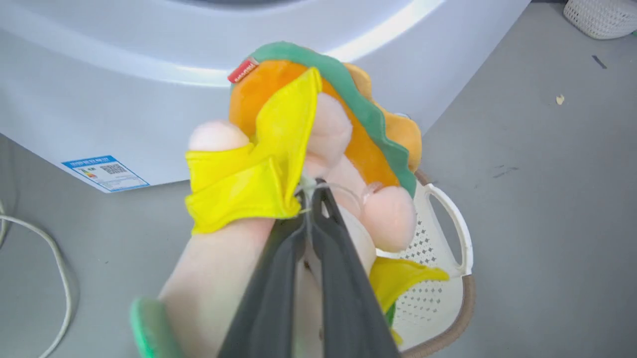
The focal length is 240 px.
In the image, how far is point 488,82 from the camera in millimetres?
650

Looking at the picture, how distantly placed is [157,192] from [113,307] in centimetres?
19.7

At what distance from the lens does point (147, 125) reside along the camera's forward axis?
0.300m

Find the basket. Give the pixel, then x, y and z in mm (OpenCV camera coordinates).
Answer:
(430, 304), at (152, 171, 309)

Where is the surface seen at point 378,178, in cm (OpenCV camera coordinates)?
(3.7, 0.3, 13.8)

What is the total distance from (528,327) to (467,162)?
324mm

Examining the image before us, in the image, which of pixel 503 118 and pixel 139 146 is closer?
pixel 139 146

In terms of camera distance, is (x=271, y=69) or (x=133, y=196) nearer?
(x=271, y=69)

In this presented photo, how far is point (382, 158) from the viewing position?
140 millimetres

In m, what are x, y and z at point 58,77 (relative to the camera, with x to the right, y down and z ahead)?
(-0.241, -0.091, 0.218)

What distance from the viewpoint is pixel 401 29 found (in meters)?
0.257

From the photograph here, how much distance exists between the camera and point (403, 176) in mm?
150

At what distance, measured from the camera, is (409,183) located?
0.505 ft

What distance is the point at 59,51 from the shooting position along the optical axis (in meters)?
0.199

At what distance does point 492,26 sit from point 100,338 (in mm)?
697

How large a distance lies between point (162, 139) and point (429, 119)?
0.431 metres

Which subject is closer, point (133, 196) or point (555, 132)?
point (133, 196)

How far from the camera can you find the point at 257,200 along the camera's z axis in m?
0.087

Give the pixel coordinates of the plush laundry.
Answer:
(298, 124)
